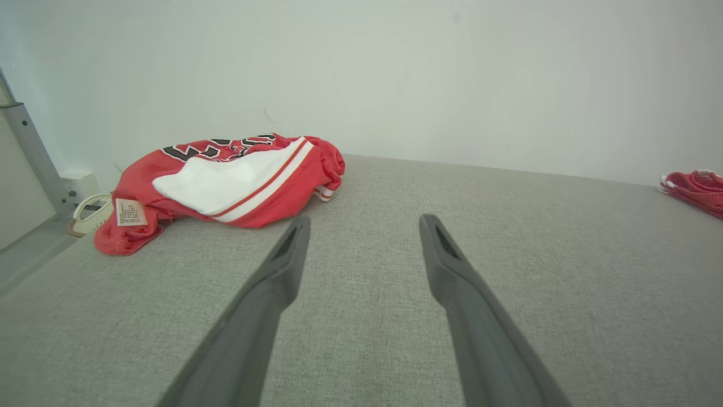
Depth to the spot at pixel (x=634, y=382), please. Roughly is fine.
It's roughly 17cm from the lens.
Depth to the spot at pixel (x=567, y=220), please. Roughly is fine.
It's roughly 31cm from the lens.
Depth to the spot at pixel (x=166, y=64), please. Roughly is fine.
It's roughly 59cm from the lens.
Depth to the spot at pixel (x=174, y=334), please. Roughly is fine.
It's roughly 19cm from the lens.
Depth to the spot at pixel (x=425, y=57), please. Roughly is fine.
It's roughly 54cm from the lens.
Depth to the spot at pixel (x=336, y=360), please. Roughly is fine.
It's roughly 18cm from the lens.
